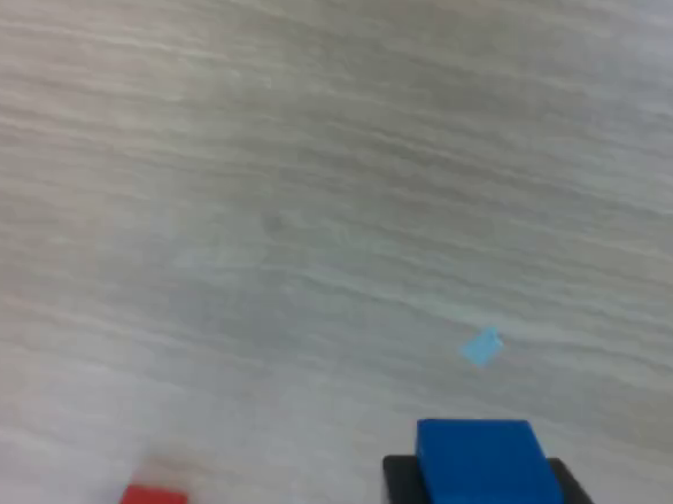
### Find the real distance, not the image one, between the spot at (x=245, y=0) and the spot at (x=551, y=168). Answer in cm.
11.0 cm

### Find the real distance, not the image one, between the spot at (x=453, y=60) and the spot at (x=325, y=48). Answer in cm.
3.9 cm

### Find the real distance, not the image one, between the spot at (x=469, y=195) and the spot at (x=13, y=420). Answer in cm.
20.0 cm

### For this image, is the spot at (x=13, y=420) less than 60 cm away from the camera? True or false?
true

